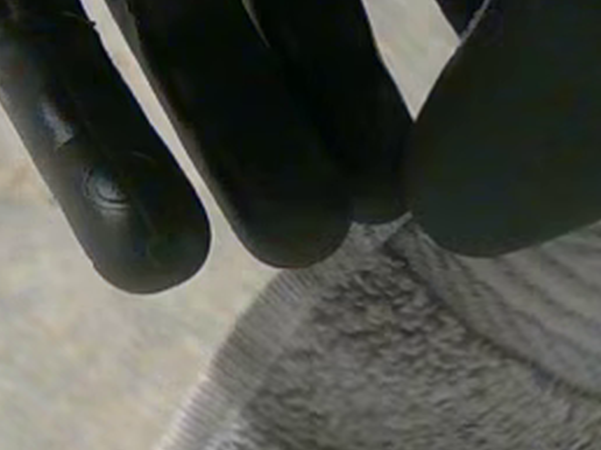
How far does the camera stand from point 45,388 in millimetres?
687

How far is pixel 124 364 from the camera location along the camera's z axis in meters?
0.700

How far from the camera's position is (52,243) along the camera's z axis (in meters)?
0.683

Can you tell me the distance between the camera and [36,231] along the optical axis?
678 millimetres

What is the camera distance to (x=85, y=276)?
26.97 inches
